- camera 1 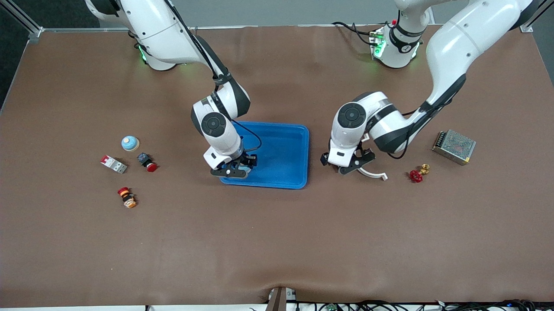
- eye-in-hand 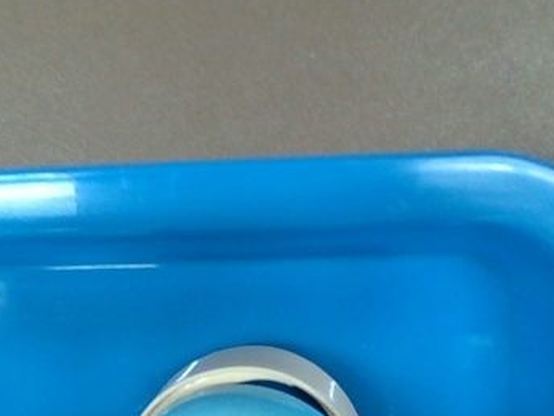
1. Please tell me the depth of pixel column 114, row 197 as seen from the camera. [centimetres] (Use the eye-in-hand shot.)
The depth is 12.7 centimeters.
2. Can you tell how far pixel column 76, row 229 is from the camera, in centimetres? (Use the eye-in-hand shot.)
Approximately 12.9 centimeters.
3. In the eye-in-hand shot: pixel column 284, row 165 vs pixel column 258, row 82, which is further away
My answer is pixel column 258, row 82.
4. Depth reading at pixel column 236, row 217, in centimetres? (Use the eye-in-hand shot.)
Around 12.6 centimeters.
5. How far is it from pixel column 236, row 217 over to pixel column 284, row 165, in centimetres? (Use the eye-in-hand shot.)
Just about 1.4 centimeters.
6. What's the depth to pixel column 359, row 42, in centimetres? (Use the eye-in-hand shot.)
Maybe 15.4 centimeters.
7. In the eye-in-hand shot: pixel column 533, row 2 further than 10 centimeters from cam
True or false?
True
